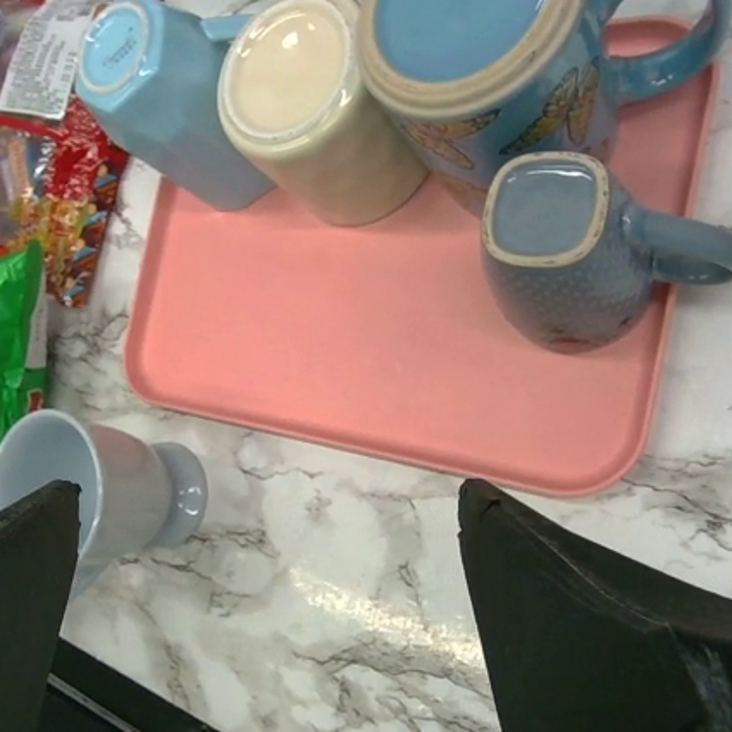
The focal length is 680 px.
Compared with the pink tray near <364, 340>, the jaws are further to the left in the image.
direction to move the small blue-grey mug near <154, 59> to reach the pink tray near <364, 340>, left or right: right
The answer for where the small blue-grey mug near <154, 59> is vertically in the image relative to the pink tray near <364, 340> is up.
